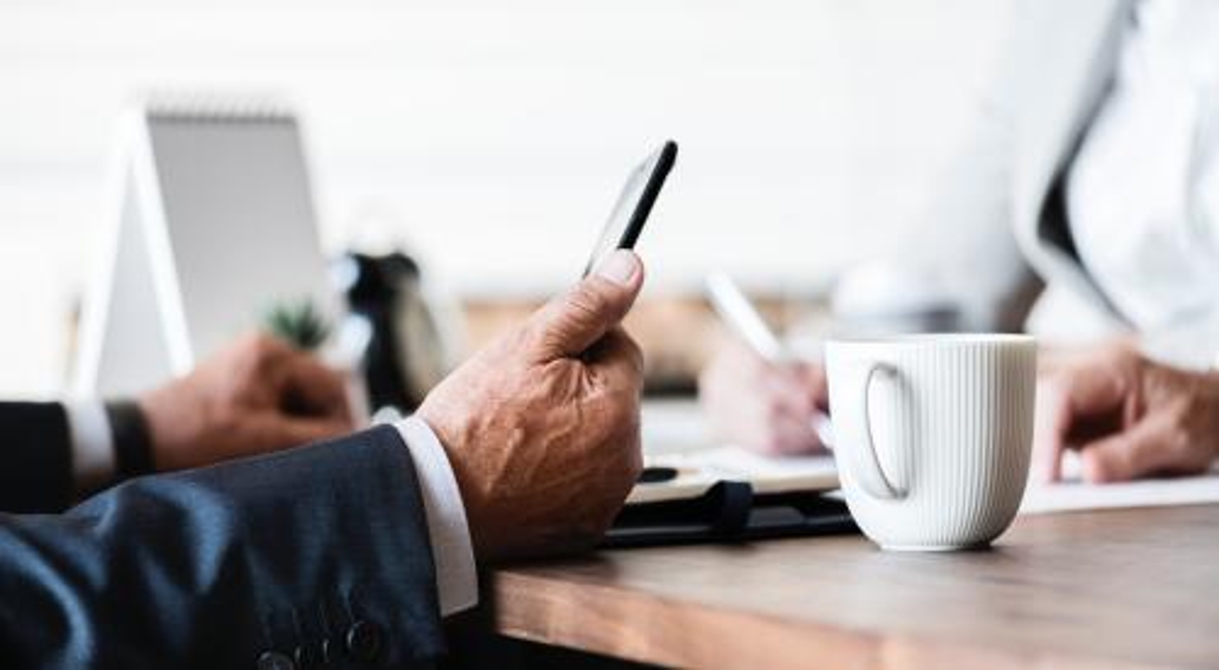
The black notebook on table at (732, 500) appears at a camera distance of 45.9 inches.
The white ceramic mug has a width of 3.6 inches.
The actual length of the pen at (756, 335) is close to 5.1 inches.
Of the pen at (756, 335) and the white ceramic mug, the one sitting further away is the pen.
